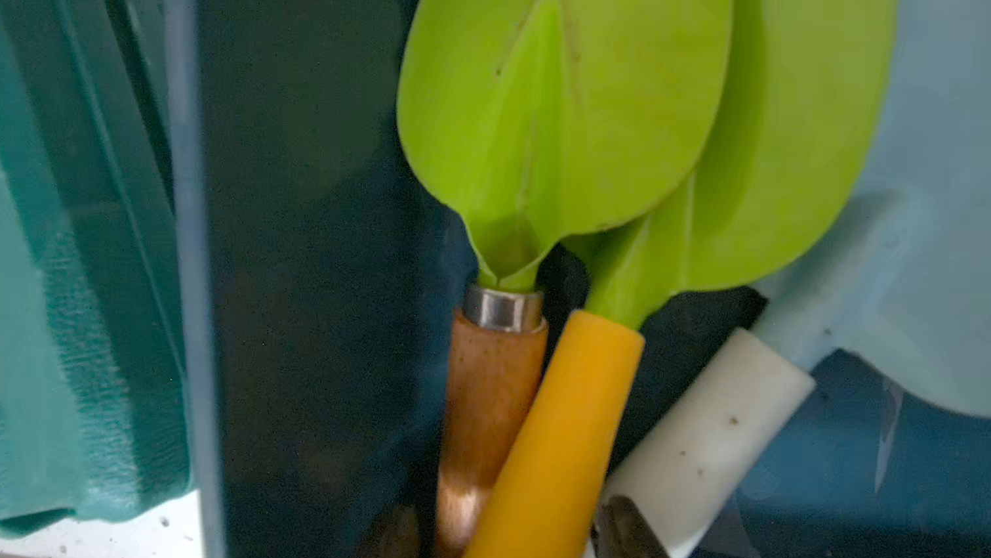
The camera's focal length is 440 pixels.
Question: Which border of the image, right or left, is nearer to the teal case near x=21, y=421?
Answer: Left

Question: If the left and right halves of the photo were swapped, would the part of the teal case near x=21, y=421 end up in the left half?
Answer: No

